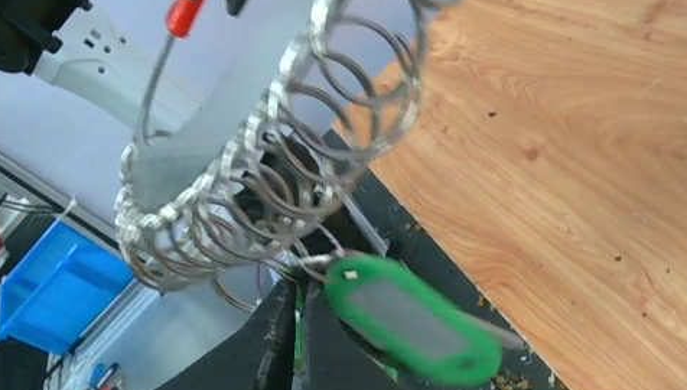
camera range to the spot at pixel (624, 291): 416mm
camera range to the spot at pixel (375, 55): 884mm
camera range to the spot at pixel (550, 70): 609mm
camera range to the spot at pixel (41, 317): 961mm
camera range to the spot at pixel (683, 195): 430mm
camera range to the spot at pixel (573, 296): 438mm
